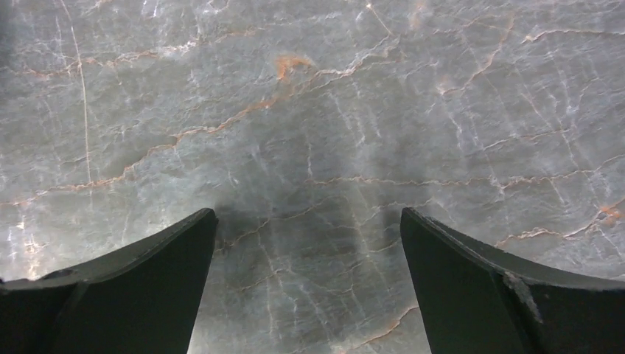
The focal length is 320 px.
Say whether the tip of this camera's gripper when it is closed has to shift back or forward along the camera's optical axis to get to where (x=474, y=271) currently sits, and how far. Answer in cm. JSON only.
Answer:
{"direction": "back", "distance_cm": 6.6}

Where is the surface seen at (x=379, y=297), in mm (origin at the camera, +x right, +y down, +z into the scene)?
(33, 57, 153)

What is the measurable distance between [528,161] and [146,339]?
0.184 metres

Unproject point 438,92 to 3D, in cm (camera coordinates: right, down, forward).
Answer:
(6.7, -4.5, 16.6)

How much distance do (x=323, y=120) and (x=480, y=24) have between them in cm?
10.2

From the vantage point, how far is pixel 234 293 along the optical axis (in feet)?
0.495

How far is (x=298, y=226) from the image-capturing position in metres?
0.156

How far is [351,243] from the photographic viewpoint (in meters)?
0.156

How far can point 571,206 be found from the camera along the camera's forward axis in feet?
0.532

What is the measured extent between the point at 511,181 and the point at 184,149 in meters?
0.167

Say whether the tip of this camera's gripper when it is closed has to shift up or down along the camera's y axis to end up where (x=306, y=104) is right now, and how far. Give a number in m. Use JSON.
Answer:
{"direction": "up", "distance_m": 0.055}

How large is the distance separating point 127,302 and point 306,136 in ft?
0.352

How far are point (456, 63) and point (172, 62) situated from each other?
0.488ft

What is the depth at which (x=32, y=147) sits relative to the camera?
0.511 feet

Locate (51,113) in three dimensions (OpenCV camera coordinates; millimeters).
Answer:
(-130, -33, 158)

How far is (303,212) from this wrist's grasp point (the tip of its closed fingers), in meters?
0.008

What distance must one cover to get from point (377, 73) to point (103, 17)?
0.146m

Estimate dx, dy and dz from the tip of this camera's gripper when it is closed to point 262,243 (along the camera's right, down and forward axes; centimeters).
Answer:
(-2.2, 1.5, 0.5)

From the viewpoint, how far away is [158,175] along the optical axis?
0.156 metres

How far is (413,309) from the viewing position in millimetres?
153

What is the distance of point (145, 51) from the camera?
0.536 ft

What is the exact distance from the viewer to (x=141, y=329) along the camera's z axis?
84mm
